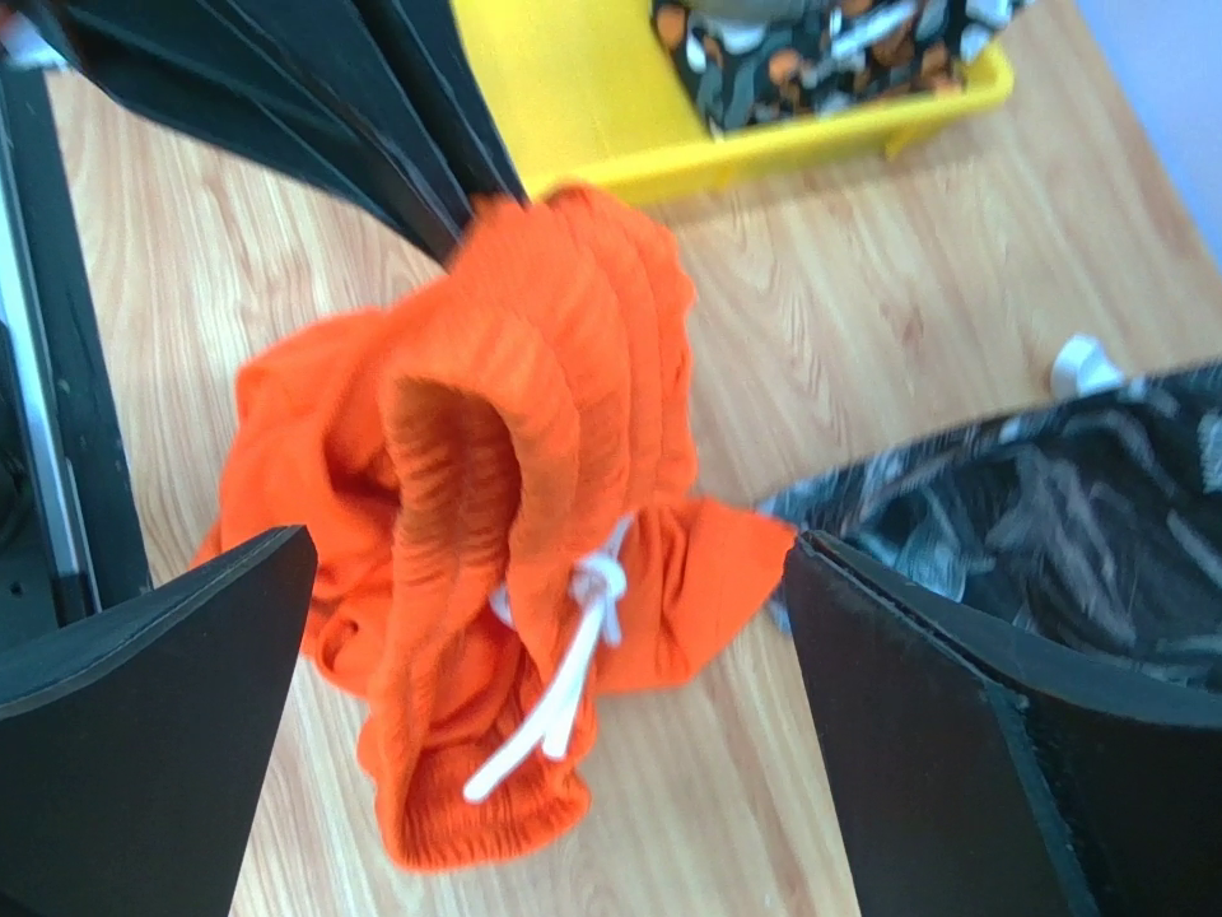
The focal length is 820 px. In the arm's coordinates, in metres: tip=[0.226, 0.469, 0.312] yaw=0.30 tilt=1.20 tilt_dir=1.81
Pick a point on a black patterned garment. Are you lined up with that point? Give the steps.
Black patterned garment: pixel (1142, 517)
Going straight down, the gripper lands at: (459, 661)
Offset right in the image ≈ 0.220 m
Offset up in the image ≈ 0.035 m
Image right, in the arm's axes = (cos(yaw), sin(yaw)) = (cos(0.30), sin(0.30)) = (0.955, 0.296)
Image up, in the arm's axes = (-sin(yaw), cos(yaw)) = (-0.296, 0.955)
Move = offset right × image right + offset up × image up = 0.220 × (0.955, 0.296) + 0.035 × (-0.296, 0.955) = (0.200, 0.099) m
New position = tip + move = (0.226, 0.469) + (0.200, 0.099) = (0.426, 0.568) m
Distance to move = √(0.200² + 0.099²) = 0.223 m
Lined up (within 0.02 m)? 0.223 ≥ 0.02, so no
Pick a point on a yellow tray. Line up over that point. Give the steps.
Yellow tray: pixel (598, 122)
Going straight down, the gripper lands at: (459, 661)
Offset right in the image ≈ 0.076 m
Offset up in the image ≈ 0.330 m
Image right, in the arm's axes = (cos(yaw), sin(yaw)) = (cos(0.30), sin(0.30)) = (0.955, 0.296)
Image up, in the arm's axes = (-sin(yaw), cos(yaw)) = (-0.296, 0.955)
Move = offset right × image right + offset up × image up = 0.076 × (0.955, 0.296) + 0.330 × (-0.296, 0.955) = (-0.025, 0.338) m
New position = tip + move = (0.226, 0.469) + (-0.025, 0.338) = (0.201, 0.807) m
Distance to move = √((-0.025)² + 0.338²) = 0.339 m
Already lined up (within 0.02 m)? 0.339 ≥ 0.02, so no
